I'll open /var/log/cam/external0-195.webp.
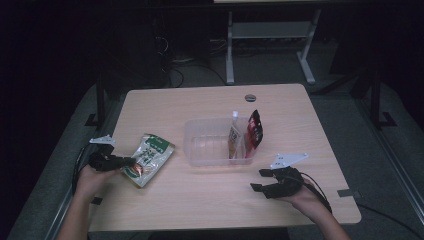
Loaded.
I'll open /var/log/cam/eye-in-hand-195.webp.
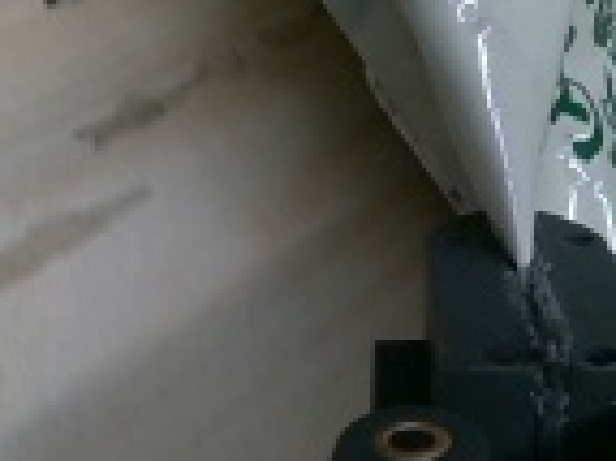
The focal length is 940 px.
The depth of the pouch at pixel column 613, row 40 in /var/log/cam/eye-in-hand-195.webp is 14.4 cm.
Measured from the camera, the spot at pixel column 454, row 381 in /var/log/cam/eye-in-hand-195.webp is 7.9 cm away.
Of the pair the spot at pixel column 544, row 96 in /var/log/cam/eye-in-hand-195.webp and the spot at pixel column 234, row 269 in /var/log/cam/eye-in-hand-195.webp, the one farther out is the spot at pixel column 234, row 269 in /var/log/cam/eye-in-hand-195.webp.
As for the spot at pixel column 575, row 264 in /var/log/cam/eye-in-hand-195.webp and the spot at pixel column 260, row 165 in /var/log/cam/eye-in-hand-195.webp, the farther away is the spot at pixel column 260, row 165 in /var/log/cam/eye-in-hand-195.webp.
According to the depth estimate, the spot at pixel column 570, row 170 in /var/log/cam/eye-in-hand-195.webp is 12.2 cm from the camera.
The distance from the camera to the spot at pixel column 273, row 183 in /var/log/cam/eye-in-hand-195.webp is 14.9 cm.
